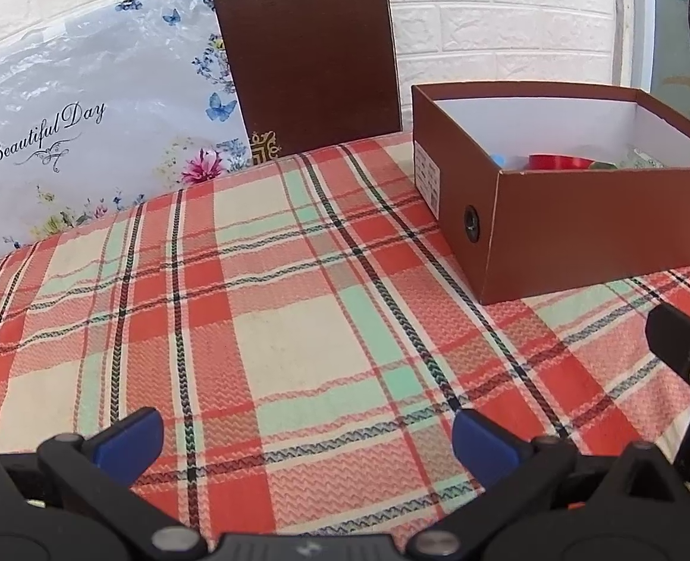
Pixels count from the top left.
> distance from camera to the spot at (296,519)? Report lengths in m. Return JSON.
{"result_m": 0.183}
> distance from camera to the floral plastic bag at (51,145)? Report lengths in m. Return JSON.
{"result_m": 0.402}
> distance from camera to the table at (259,294)? Report lengths in m. Return JSON.
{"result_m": 0.316}
